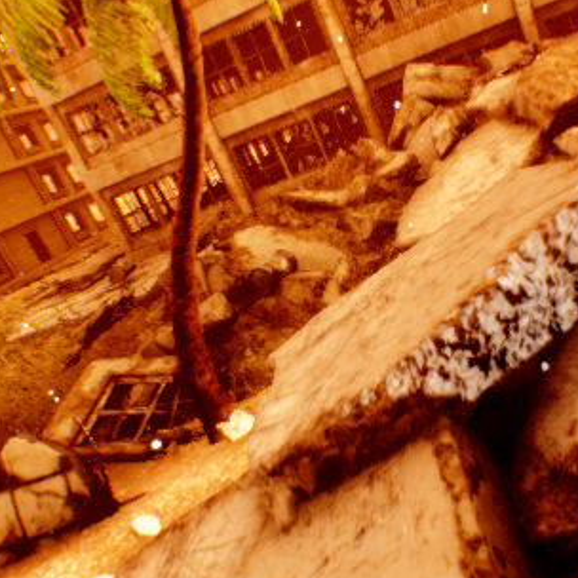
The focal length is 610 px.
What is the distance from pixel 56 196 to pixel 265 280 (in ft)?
117

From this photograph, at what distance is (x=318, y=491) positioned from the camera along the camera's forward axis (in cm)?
339

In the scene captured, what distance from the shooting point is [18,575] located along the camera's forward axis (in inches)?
258

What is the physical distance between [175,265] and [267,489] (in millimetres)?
4292

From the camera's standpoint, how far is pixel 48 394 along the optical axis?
14249mm

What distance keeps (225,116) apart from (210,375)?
43.3 feet

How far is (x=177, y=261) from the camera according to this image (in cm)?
743

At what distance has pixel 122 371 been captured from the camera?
9357 mm

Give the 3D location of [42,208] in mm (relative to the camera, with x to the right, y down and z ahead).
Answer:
(-15091, -5248, 41279)

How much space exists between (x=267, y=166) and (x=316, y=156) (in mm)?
6607

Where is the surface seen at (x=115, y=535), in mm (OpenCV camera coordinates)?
(-1613, 2364, 6364)

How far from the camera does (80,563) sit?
6094mm

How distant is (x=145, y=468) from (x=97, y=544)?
6.01ft

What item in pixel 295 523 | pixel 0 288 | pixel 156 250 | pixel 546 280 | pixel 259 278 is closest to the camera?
pixel 546 280

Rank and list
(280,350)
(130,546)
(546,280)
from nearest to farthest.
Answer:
1. (546,280)
2. (280,350)
3. (130,546)

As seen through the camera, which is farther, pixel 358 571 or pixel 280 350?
pixel 280 350

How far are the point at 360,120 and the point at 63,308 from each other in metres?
10.7

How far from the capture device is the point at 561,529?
2.65 meters

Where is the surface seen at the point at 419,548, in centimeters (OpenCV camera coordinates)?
(59, 114, 269)

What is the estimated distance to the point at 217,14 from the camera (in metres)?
18.0

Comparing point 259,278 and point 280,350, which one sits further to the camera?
point 259,278

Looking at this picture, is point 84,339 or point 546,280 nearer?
point 546,280

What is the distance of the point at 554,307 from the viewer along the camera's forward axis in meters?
3.20
